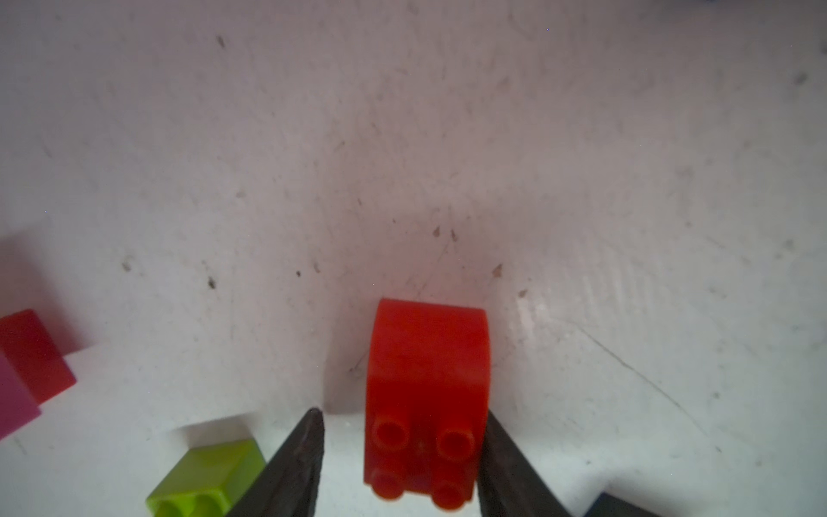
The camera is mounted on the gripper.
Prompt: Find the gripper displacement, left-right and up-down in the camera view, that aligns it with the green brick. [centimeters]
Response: Left 6.6cm / down 2.1cm.

